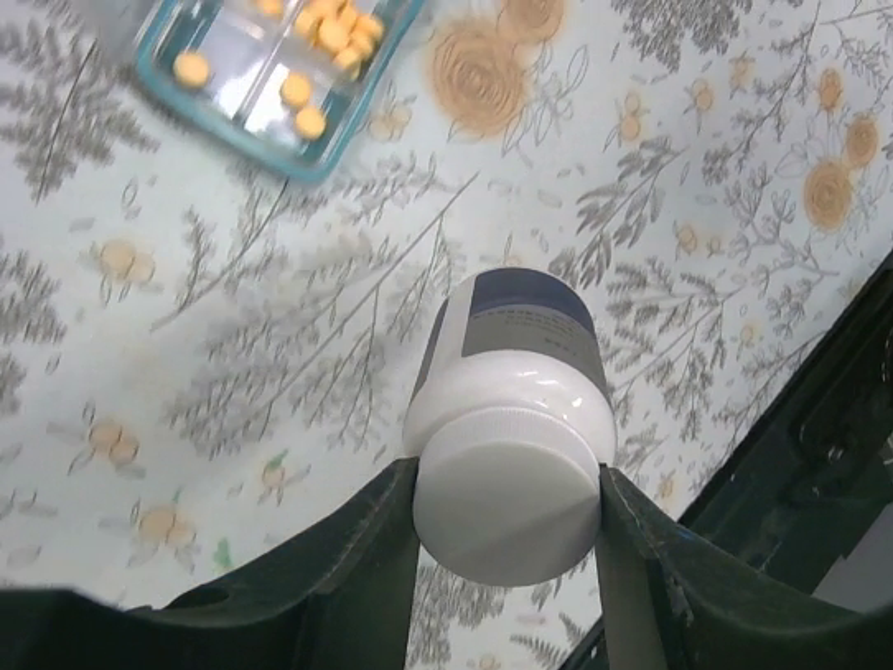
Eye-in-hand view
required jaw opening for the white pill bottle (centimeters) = 4.8
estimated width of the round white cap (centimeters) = 3.7
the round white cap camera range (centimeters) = 12.8
